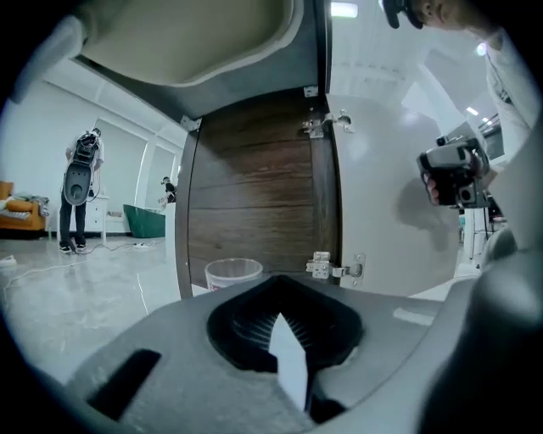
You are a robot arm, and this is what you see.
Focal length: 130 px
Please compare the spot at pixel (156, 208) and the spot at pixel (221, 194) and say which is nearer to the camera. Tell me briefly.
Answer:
The nearer one is the spot at pixel (221, 194).
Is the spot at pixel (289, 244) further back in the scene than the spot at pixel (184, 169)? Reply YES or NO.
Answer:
NO
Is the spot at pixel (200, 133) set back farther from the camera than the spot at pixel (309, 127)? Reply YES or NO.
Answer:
YES
